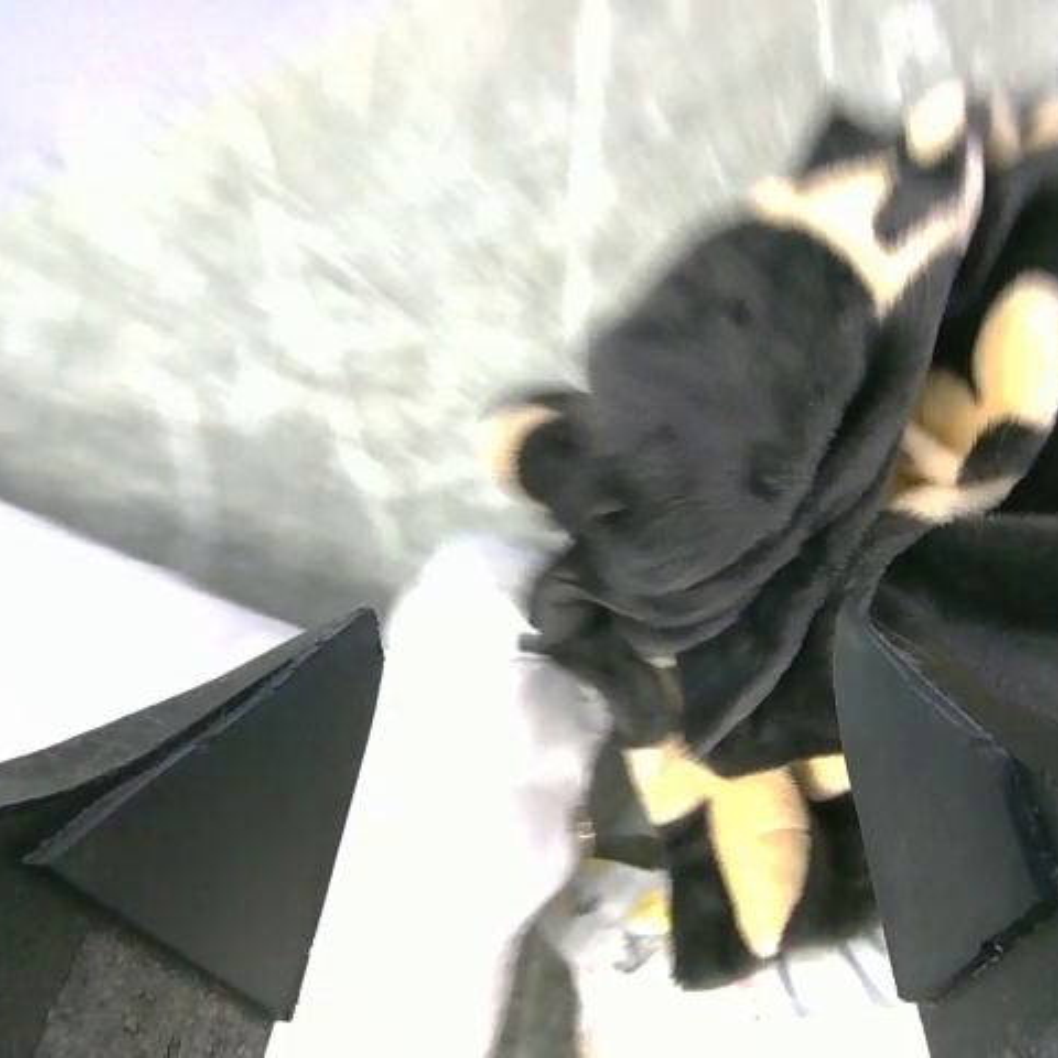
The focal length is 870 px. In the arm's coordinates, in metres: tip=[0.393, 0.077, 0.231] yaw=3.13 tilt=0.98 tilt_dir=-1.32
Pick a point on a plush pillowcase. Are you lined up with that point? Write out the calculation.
Plush pillowcase: at (792, 463)
Where the gripper would land if lowered straight down: (725, 611)
Offset right in the image ≈ 0.019 m
Offset up in the image ≈ 0.036 m
Image right, in the arm's axes = (cos(yaw), sin(yaw)) = (cos(3.13), sin(3.13)) = (-1.000, 0.012)
Image up, in the arm's axes = (-sin(yaw), cos(yaw)) = (-0.012, -1.000)
Move = offset right × image right + offset up × image up = 0.019 × (-1.000, 0.012) + 0.036 × (-0.012, -1.000) = (-0.019, -0.036) m
Target = tip + move = (0.393, 0.077) + (-0.019, -0.036) = (0.374, 0.041) m
Length of the move = √((-0.019)² + (-0.036)²) = 0.041 m
Lined up (within 0.02 m)? 0.041 ≥ 0.02, so no
